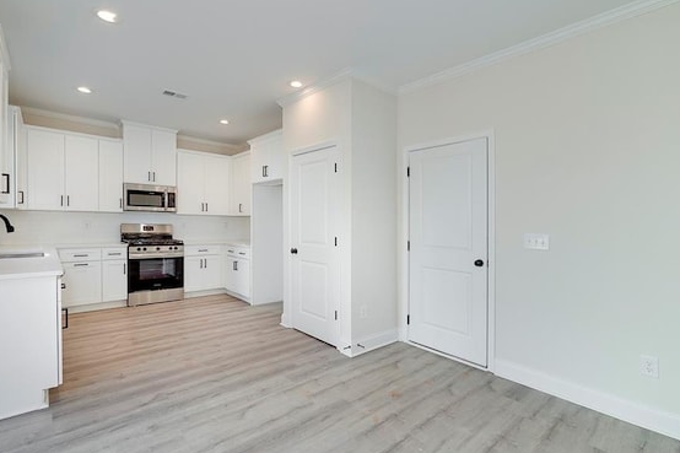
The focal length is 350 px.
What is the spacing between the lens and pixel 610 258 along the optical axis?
2.41m

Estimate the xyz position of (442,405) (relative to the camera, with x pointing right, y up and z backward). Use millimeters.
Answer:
(743, -1290, -2508)

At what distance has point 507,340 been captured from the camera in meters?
2.94

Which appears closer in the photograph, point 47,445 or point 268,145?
point 47,445

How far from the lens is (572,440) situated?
2116 millimetres

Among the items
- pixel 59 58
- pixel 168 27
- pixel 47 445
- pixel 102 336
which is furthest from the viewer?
pixel 102 336

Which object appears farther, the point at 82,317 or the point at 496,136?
the point at 82,317

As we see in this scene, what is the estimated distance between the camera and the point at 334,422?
2311 millimetres

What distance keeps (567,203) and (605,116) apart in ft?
2.16

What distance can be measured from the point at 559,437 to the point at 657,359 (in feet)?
2.75

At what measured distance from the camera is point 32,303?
2449mm

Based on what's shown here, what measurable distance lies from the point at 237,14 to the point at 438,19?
1.46m

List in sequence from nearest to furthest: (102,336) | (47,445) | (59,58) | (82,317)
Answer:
(47,445) → (59,58) → (102,336) → (82,317)

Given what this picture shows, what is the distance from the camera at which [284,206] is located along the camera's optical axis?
4.25 m

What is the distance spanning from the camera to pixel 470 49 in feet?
9.55

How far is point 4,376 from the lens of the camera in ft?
7.79

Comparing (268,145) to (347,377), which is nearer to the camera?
(347,377)

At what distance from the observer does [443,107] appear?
3408mm

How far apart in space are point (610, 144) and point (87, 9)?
3815 mm

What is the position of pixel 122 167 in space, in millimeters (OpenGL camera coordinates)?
(-3320, 905, -5312)

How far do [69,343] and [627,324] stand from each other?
16.7 feet

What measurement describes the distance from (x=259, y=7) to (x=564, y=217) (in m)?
2.71

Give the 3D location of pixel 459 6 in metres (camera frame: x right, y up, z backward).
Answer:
(0.83, 1.51, -2.33)
